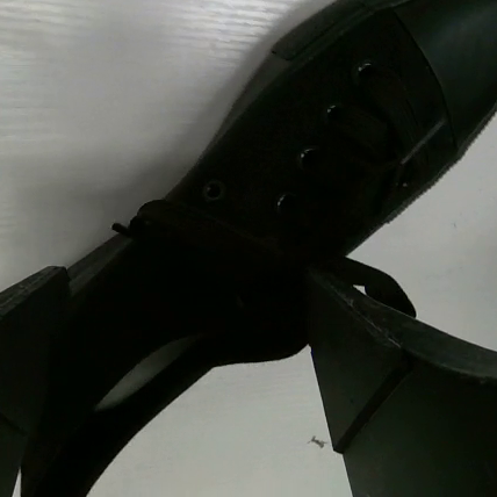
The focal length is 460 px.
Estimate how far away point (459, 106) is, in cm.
17.1
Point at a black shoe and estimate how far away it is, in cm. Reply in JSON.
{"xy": [372, 99], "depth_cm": 16.5}
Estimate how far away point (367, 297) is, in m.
0.109
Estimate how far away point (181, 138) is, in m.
0.191
